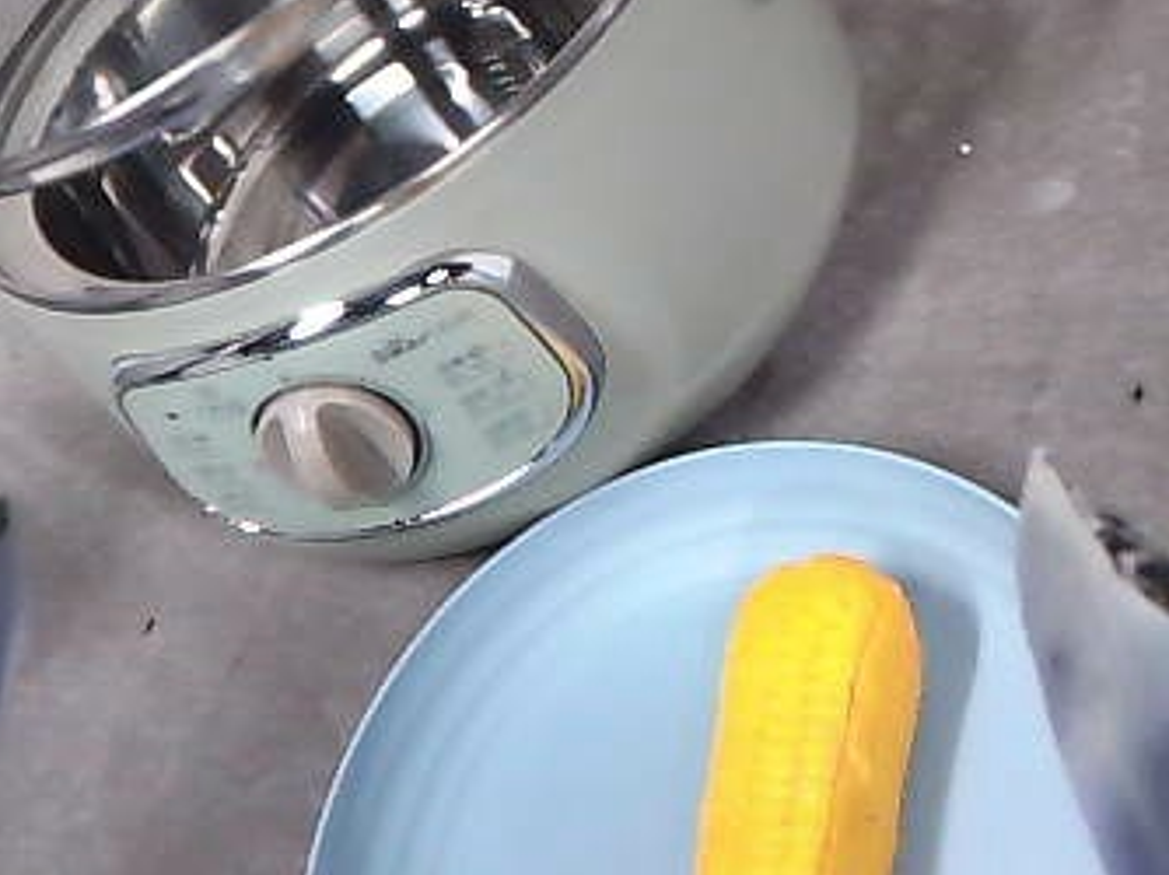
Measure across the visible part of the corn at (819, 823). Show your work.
Real size ≈ 4.1 cm
Edges: (702, 807), (899, 834)
Size in pixels = √((899 - 702)² + (834 - 807)²) = 199 px
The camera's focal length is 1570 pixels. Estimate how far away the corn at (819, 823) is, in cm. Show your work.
Depth = focal length × real size / size in pixels = 1570 × 4.1 / 199 = 32.3 cm
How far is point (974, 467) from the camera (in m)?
0.39
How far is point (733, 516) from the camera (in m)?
0.40
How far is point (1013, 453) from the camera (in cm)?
39.0
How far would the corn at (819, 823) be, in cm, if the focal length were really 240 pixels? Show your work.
Depth = focal length × real size / size in pixels = 240 × 4.1 / 199 = 4.9 cm
